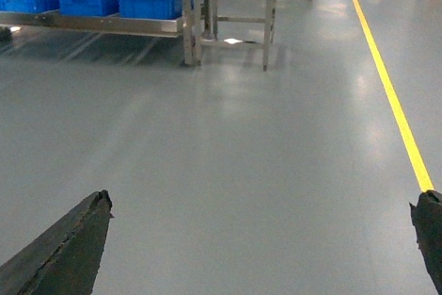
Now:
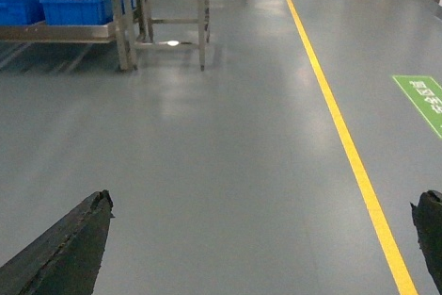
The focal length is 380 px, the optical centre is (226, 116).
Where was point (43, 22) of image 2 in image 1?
[117, 14]
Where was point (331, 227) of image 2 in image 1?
[393, 243]
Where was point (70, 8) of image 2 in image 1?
[142, 3]
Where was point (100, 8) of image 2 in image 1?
[170, 3]
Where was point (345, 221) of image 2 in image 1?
[409, 238]
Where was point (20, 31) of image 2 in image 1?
[95, 22]
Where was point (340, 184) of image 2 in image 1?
[405, 199]
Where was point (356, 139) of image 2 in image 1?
[425, 153]
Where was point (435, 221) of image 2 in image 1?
on the gripper
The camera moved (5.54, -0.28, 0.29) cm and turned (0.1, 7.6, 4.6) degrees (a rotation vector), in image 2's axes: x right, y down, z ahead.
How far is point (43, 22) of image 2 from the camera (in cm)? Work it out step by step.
Same point in image 1: (117, 14)
Lens distortion: small
Without the rotation = (117, 14) rotated by (-0.1, -7.6, -4.6) degrees = (52, 21)
Disparity in x = 52 - 43 = 9 px, too small to triangulate
Depth ≈ 236.6 cm
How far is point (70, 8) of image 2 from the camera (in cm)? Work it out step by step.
Same point in image 1: (142, 3)
Lens distortion: small
Without the rotation = (142, 3) rotated by (-0.1, -7.6, -4.6) degrees = (78, 9)
Disparity in x = 78 - 70 = 8 px, too small to triangulate
Depth ≈ 224.8 cm
